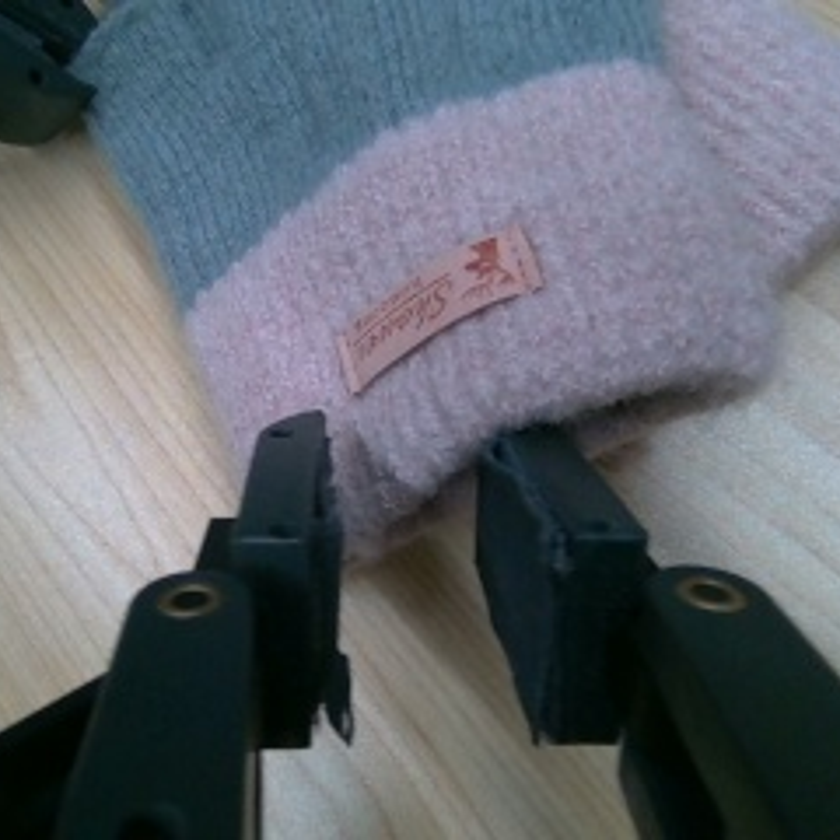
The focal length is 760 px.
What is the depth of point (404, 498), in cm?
9.2
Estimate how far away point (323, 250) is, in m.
0.124
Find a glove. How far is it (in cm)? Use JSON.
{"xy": [383, 159], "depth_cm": 12.0}
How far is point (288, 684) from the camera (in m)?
0.074
